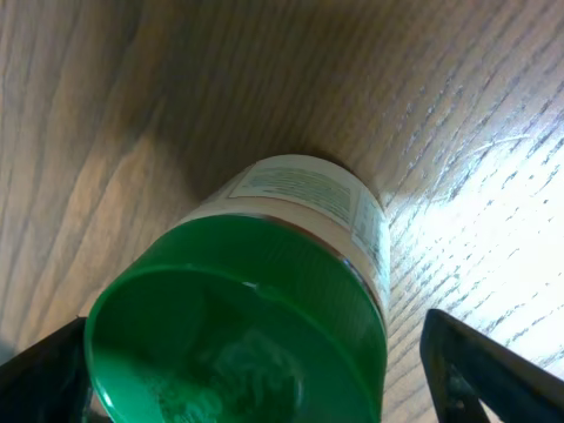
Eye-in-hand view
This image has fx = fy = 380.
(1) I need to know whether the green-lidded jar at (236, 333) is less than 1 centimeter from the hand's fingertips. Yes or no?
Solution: no
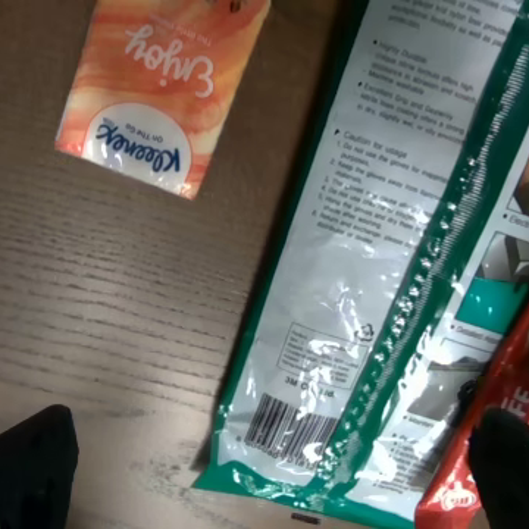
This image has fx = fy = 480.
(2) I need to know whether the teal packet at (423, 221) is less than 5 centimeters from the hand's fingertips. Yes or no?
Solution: no
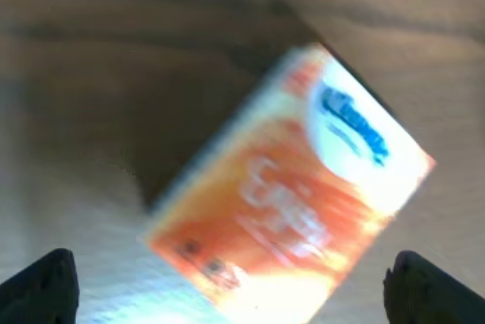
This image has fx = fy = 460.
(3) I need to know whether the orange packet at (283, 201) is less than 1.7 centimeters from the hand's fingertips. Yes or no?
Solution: no
